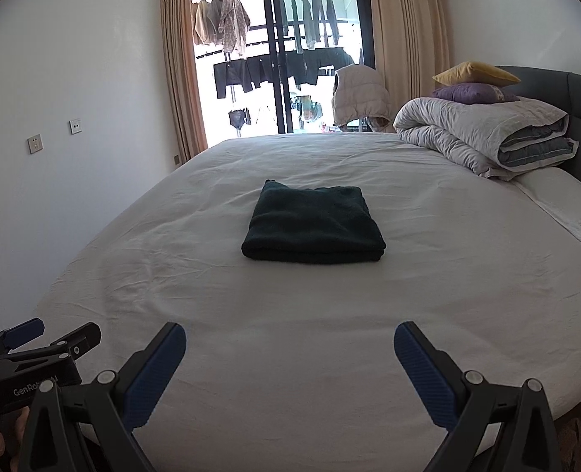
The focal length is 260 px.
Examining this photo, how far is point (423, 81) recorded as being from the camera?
5.904 feet

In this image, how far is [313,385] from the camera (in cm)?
24.9

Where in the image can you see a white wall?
(60, 128)

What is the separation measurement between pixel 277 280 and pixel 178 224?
0.35 m

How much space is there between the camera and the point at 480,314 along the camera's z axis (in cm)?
28.7

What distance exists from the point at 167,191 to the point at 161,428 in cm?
77.3

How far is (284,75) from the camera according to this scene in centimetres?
212.7

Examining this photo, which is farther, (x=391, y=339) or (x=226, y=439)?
(x=391, y=339)

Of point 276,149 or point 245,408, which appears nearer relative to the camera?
point 245,408

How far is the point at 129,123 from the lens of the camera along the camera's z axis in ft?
4.67

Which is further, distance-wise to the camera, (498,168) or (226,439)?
(498,168)

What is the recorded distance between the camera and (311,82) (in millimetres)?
2661

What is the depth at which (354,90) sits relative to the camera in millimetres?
1832

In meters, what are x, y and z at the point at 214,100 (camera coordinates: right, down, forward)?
(-1.083, -1.961, 3.155)

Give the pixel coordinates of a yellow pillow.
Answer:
(474, 73)

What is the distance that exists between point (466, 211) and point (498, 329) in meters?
0.38

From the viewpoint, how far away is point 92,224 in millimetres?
1163

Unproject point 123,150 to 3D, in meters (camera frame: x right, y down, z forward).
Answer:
(-1.145, -0.605, 1.405)

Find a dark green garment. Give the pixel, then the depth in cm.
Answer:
(312,223), 48.1 cm

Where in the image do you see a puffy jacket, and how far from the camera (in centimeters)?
[361, 98], 185.9 centimeters

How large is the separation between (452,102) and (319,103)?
7.596 ft

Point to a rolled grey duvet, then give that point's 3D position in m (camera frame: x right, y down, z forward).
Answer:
(487, 136), at (0.713, -0.373, 0.665)

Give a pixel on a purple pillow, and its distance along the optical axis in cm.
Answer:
[474,93], 76.6 cm
